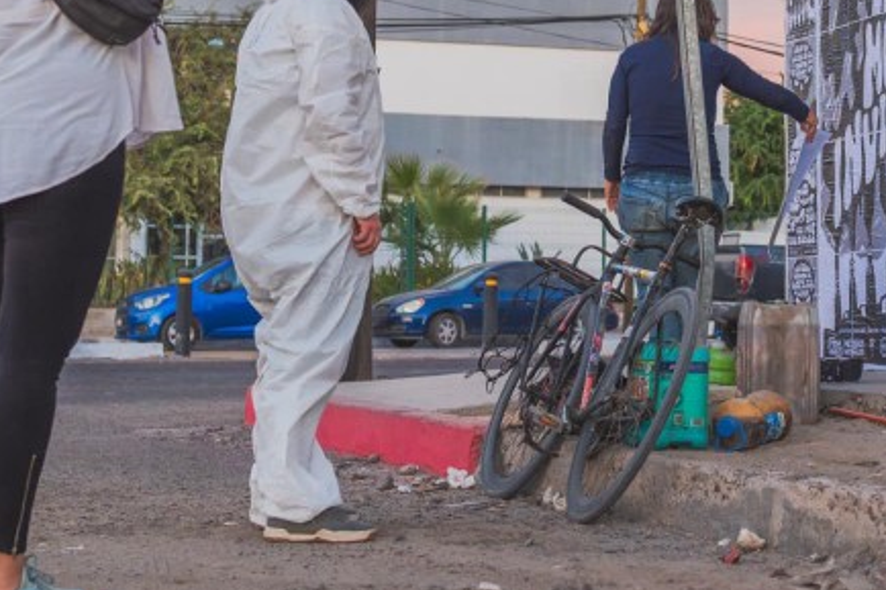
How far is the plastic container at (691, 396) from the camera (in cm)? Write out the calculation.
Edges: (673, 344), (675, 448)
True span ≈ 33.7 cm
Apparent span = sqrt((675 - 673)^2 + (448 - 344)^2) = 104 px
Focal length ≈ 1910 px
Distance = focal length * true span / apparent span = 1910 * 33.7 / 104 = 618.9 cm
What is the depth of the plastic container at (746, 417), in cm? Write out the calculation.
Edges: (710, 428), (792, 413)
True span ≈ 27.2 cm
Apparent span = sqrt((792 - 710)^2 + (428 - 413)^2) = 83 px
Distance = focal length * true span / apparent span = 1910 * 27.2 / 83 = 625.9 cm
